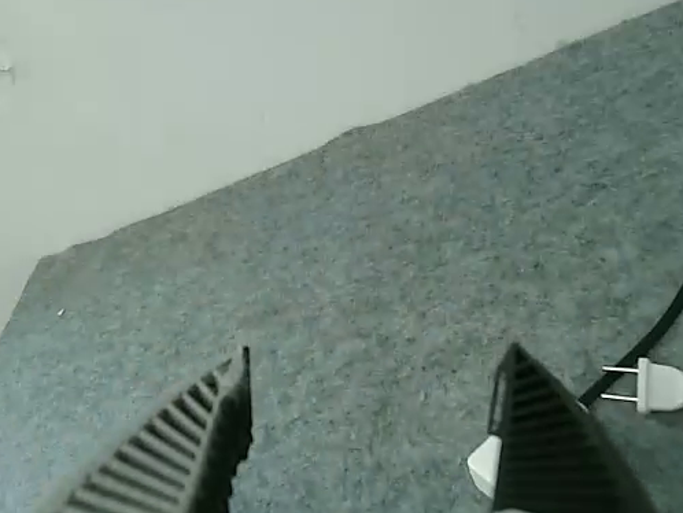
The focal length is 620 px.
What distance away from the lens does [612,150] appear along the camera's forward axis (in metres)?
0.41

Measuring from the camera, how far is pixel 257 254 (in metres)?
0.49

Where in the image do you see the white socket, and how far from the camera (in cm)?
[479, 464], 28.7 cm

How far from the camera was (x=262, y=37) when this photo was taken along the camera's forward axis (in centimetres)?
52.2

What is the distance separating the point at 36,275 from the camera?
0.64m

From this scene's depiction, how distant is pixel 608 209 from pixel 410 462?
7.44 inches

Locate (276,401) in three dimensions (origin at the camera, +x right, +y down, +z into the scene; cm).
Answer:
(-4.0, 8.8, 37.6)

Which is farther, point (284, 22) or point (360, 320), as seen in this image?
point (284, 22)

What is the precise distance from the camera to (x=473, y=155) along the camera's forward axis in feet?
1.51

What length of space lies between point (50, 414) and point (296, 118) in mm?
324

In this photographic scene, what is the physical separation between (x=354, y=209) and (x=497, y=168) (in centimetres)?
10.9

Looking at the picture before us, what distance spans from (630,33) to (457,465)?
36.5 centimetres

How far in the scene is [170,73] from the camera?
0.55 meters

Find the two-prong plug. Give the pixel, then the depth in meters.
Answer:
[667,390], 0.277 meters

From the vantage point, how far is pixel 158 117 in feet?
1.89

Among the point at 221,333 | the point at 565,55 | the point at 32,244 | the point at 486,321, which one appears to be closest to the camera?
the point at 486,321

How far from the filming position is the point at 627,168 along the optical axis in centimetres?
38.9

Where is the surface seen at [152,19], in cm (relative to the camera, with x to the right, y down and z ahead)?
(-16.0, -20.1, 52.0)

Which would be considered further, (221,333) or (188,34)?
(188,34)
